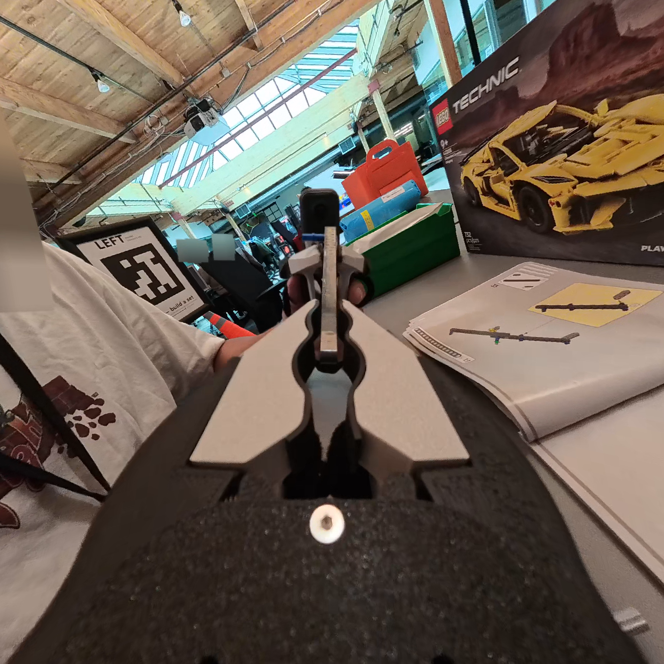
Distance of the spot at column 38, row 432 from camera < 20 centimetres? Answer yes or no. no
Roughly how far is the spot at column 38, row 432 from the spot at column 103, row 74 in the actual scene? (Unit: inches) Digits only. 200.7
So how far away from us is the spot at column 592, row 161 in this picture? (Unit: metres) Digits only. 0.287
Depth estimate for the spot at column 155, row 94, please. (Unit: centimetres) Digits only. 403.6
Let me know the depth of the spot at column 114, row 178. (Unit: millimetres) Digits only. 4639
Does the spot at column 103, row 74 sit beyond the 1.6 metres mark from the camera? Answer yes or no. yes
